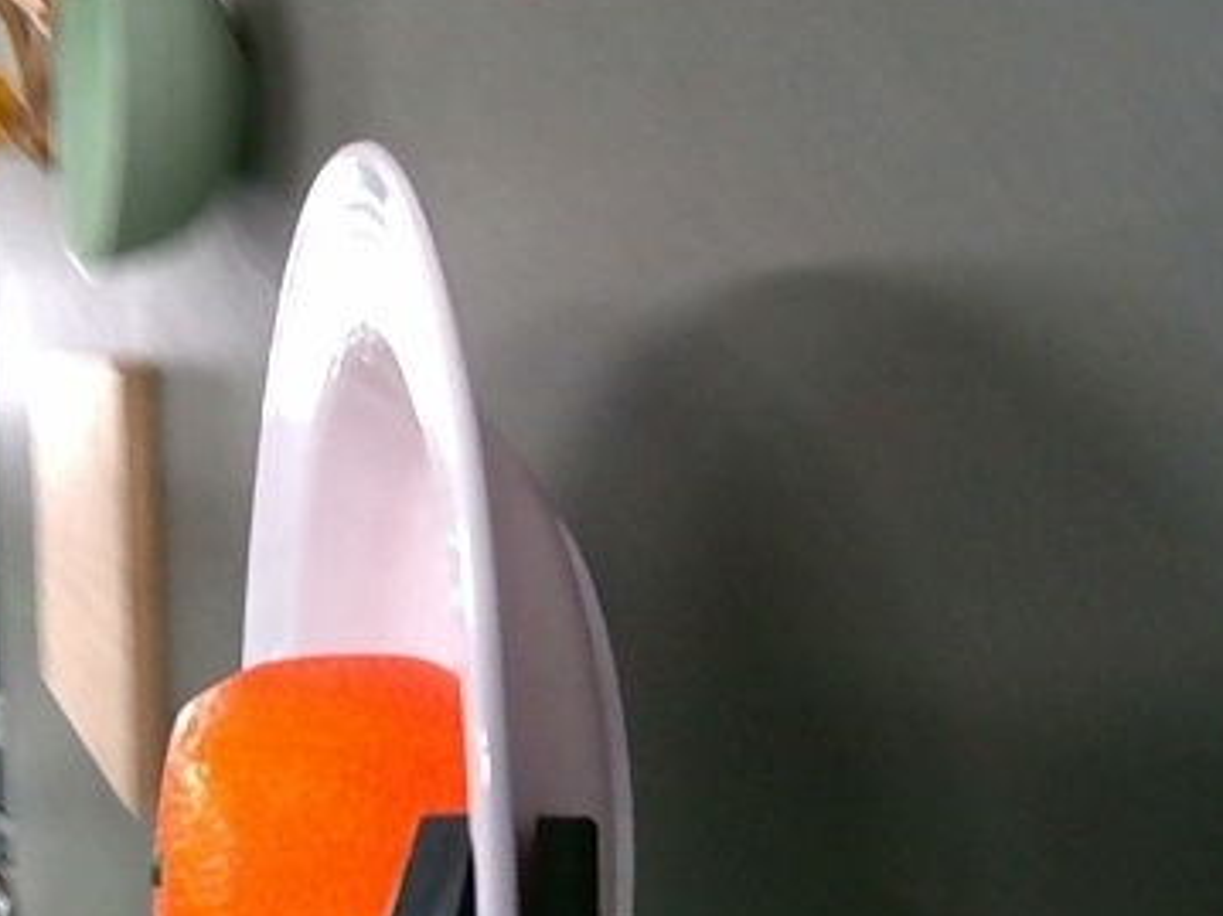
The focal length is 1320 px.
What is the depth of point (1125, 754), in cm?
17.0
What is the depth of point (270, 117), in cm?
47.4
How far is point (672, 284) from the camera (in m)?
0.257
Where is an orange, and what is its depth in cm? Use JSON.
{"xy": [308, 764], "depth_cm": 19.5}
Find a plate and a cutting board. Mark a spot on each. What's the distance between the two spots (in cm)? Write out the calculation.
Plate: at (407, 536), depth ~ 27.6 cm
Cutting board: at (97, 451), depth ~ 72.2 cm
Gap in the image plane ~ 22.5 cm
Depth gap = 72.2 - 27.6 = 44.6 cm
Straight-line distance = sqrt(gap in the image plane**2 + depth gap**2) = sqrt(22.5**2 + 44.6**2) = 50.0 cm
